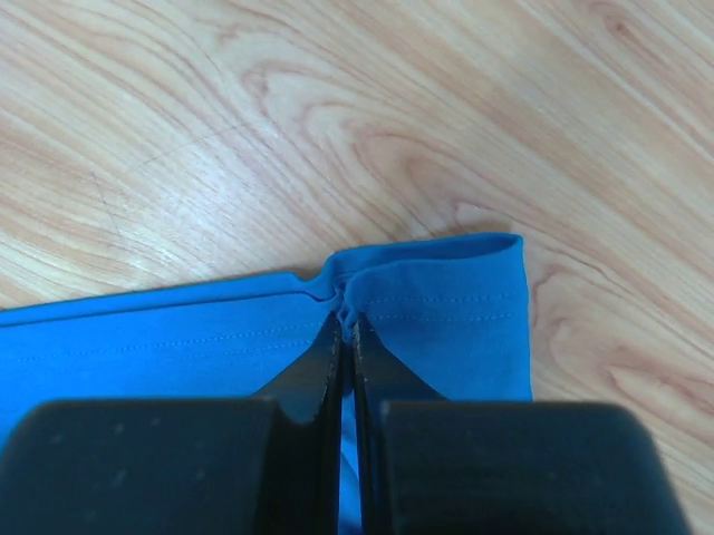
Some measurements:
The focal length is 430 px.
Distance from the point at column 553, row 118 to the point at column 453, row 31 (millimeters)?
Approximately 40 millimeters.
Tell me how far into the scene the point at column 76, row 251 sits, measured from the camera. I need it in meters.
The point at column 76, row 251 sits about 0.147 meters away.
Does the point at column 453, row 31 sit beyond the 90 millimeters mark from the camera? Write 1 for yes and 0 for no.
1
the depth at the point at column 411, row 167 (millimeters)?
137 millimeters, roughly.
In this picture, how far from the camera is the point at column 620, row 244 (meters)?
0.142 meters from the camera.
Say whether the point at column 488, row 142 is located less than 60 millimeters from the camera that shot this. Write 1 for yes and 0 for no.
0
